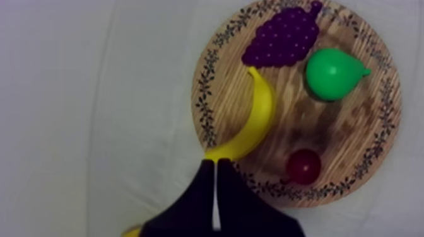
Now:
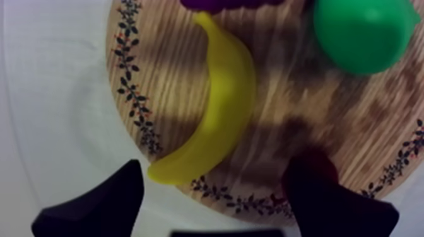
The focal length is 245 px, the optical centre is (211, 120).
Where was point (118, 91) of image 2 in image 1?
[195, 104]
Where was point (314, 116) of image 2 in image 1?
[308, 130]
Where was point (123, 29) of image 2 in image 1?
[206, 70]
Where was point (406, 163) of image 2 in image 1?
[370, 163]
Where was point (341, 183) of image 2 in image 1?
[325, 175]
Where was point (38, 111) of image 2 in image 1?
[124, 113]
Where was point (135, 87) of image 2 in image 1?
[207, 104]
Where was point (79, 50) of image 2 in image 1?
[171, 77]
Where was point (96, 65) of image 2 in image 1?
[182, 88]
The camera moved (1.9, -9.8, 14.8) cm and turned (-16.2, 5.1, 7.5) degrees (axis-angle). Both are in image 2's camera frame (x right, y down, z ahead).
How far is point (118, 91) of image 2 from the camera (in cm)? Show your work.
In image 1: (195, 104)
Lens distortion: too large to triangulate
Depth: about 21.8 cm
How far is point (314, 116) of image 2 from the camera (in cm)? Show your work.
In image 1: (308, 130)
Lens distortion: too large to triangulate
Depth: about 20.1 cm
